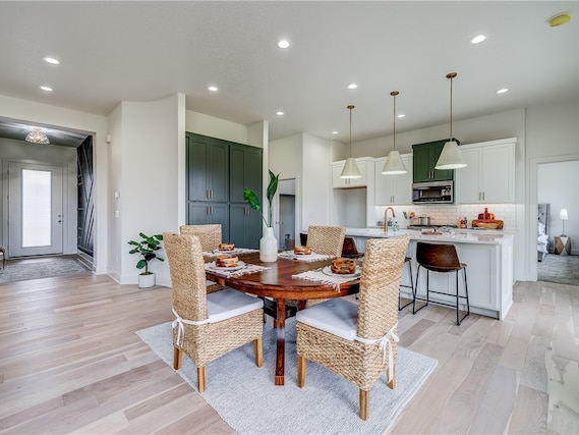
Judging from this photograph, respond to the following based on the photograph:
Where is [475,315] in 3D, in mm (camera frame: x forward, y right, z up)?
(3142, 2069, -1085)

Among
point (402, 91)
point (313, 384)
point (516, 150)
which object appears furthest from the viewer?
point (516, 150)

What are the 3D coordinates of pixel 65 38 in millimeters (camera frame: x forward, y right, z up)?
(2735, -2139, 1712)

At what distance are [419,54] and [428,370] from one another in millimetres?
3000

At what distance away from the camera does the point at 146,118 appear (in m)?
4.46

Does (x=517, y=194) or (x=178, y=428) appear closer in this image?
(x=178, y=428)

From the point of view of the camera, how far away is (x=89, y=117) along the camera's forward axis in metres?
4.88

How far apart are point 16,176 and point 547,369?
978 cm

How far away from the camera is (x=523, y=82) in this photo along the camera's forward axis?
3.62 meters

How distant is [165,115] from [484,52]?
4129 millimetres

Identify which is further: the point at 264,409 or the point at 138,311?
the point at 138,311

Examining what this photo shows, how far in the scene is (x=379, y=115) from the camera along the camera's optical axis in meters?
4.96

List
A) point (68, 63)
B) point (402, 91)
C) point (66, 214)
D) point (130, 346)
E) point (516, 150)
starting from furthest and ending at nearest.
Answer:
point (66, 214) → point (516, 150) → point (402, 91) → point (68, 63) → point (130, 346)

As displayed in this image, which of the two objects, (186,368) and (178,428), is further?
(186,368)

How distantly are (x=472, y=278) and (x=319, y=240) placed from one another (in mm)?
1799

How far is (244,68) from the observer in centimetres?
336

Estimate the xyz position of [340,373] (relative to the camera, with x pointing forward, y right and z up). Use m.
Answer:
(1.64, 0.29, -0.90)

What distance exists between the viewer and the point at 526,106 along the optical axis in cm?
450

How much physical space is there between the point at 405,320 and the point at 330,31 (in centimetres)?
295

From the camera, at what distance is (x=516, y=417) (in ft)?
5.21

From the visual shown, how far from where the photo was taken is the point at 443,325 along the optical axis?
286cm

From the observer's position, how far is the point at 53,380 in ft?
6.39

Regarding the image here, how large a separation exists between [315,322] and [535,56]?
143 inches
